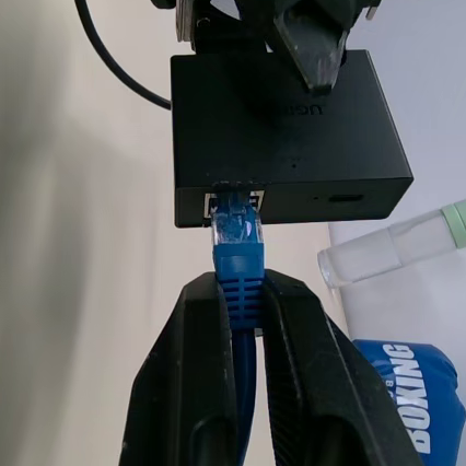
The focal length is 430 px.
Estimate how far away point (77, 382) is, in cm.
19.6
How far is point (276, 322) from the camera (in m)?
0.08
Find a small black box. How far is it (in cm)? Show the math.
Position in the image: (318, 159)
Edges: (174, 141), (396, 132)
Size in pixels = √((396 - 174)² + (141 - 132)²) = 222 px
True size ≈ 5.9 cm
Depth = focal length × true size / size in pixels = 430 × 5.9 / 222 = 11.4 cm
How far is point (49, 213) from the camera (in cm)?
21.8
